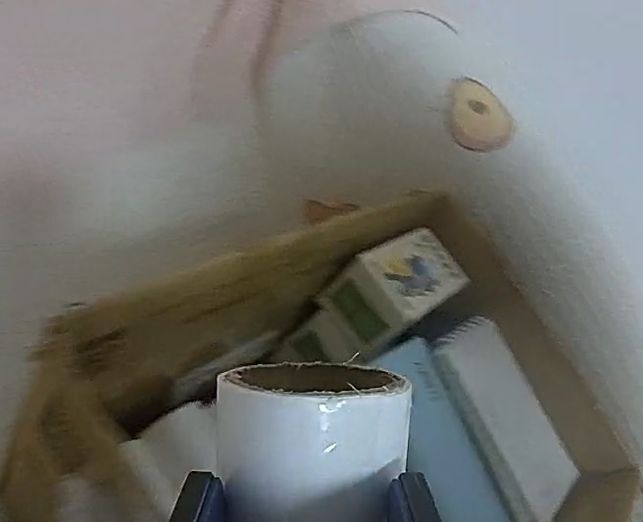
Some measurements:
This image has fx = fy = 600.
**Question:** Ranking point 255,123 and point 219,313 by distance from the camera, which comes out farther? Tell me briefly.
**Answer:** It would be point 255,123.

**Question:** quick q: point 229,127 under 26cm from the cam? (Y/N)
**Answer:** N

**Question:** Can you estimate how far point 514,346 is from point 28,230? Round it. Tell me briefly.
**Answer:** About 36cm, straight-line.

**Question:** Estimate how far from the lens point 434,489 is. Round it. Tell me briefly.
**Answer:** About 32cm from the camera.

